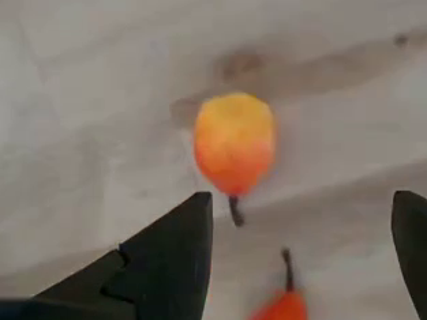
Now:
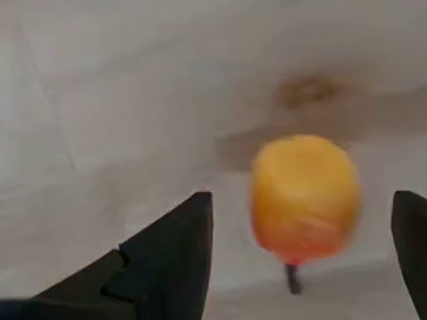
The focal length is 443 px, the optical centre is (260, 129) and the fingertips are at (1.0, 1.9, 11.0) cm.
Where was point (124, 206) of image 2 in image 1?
[102, 159]
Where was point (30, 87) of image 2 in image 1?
[25, 67]
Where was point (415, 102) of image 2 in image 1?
[319, 67]
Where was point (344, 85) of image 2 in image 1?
[266, 55]
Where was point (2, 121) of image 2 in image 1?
[4, 95]
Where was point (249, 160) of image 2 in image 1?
[194, 116]
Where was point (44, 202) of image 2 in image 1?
[39, 159]
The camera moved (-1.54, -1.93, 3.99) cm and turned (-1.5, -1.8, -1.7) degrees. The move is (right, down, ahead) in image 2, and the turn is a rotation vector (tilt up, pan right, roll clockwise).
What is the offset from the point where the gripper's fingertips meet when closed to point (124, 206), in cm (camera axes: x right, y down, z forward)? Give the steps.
Same point in image 1: (102, 159)
Lens distortion: small
With the camera's turn undone = (102, 159) rotated by (1.5, 1.8, 1.7) degrees = (117, 143)
Parallax in y = 143 − 206 = -63 px
Pixels from centre = 143 − 129 = 14 px
Depth = (focal length × move down − pixels from centre × move ahead) ÷ parallax = (443 × (-1.93) − 14 × 3.99) ÷ (-63) = (-854.99 − 55.86) ÷ (-63) = -910.85 ÷ (-63) = 14.5 cm
Right of the camera = (x − centre x) × depth ÷ focal length = (124 − 260) × 14.5 ÷ 443 = -4.5 cm
Down from the camera = (y − centre y) × depth ÷ focal length = (206 − 129) × 14.5 ÷ 443 = 2.5 cm
Offset = (right, down, depth) − fingertips = (-4.5, 2.5, 14.5) − (1.0, 1.9, 11.0) = (-5.5, 0.6, 3.5) cm
Between the fingers? no
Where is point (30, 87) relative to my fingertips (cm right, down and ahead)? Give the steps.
Same point in image 1: (25, 67)
Lens distortion: small
With the camera's turn undone = (25, 67) rotated by (1.5, 1.8, 1.7) degrees = (44, 50)
Parallax in y = 50 − 87 = -37 px
Pixels from centre = 50 − 129 = -79 px
Depth = (focal length × move down − pixels from centre × move ahead) ÷ parallax = (443 × (-1.93) − (-79) × 3.99) ÷ (-37) = (-854.99 − (-315.21)) ÷ (-37) = -539.78 ÷ (-37) = 14.6 cm
Right of the camera = (x − centre x) × depth ÷ focal length = (30 − 260) × 14.6 ÷ 443 = -7.6 cm
Down from the camera = (y − centre y) × depth ÷ focal length = (87 − 129) × 14.6 ÷ 443 = -1.4 cm
Offset = (right, down, depth) − fingertips = (-7.6, -1.4, 14.6) − (1.0, 1.9, 11.0) = (-8.6, -3.3, 3.6) cm
Between the fingers? no
